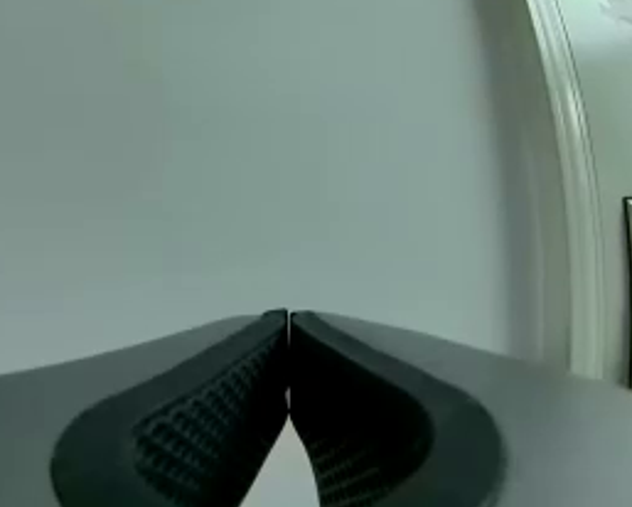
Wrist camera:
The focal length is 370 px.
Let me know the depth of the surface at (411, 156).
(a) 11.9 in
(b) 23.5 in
(a) 11.9 in
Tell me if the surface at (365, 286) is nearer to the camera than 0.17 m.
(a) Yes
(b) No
(b) No
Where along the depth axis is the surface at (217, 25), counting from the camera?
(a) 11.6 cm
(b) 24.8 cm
(b) 24.8 cm
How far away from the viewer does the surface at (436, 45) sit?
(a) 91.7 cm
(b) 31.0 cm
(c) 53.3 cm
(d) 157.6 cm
(b) 31.0 cm
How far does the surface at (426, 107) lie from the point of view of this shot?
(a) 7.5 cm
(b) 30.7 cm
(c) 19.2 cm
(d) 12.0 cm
(b) 30.7 cm
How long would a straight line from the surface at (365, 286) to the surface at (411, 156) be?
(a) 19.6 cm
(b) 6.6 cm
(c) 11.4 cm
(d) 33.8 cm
(c) 11.4 cm
